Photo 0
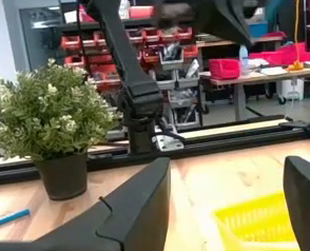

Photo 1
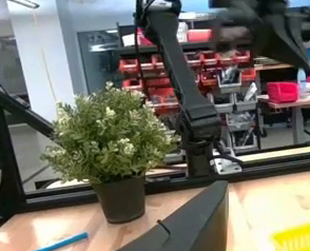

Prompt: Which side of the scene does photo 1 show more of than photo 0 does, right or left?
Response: left

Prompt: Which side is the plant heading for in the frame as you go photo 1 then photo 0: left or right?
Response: left

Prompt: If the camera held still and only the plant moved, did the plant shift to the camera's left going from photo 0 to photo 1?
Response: no

